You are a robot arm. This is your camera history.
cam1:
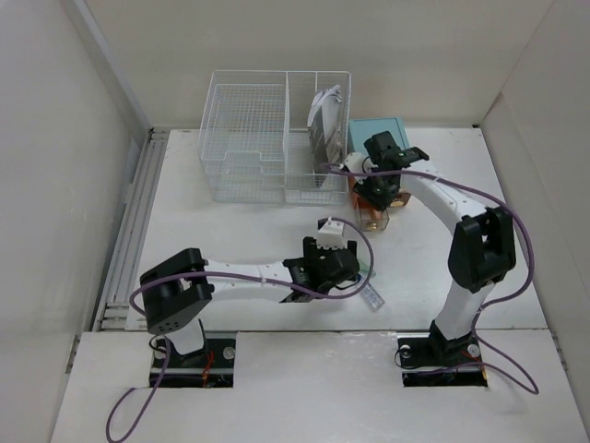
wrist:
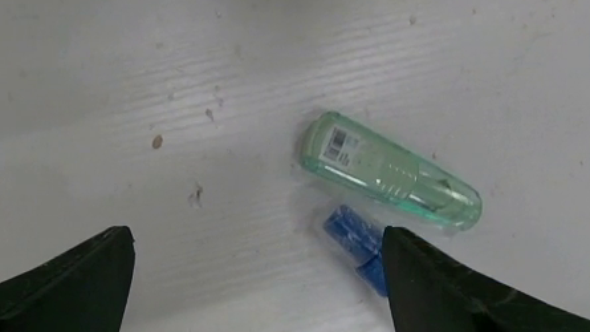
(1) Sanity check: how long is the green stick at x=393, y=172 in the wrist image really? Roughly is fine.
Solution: approximately 88 mm
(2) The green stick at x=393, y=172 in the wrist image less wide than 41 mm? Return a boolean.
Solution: true
